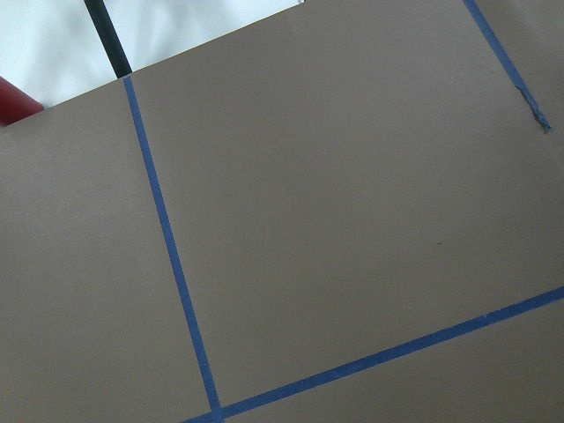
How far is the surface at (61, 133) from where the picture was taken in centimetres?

roughly 50.0 cm

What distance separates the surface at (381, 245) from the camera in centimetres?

roughly 40.8 cm

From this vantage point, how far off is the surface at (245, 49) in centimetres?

roughly 48.8 cm

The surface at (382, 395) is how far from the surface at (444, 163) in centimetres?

roughly 23.4 cm

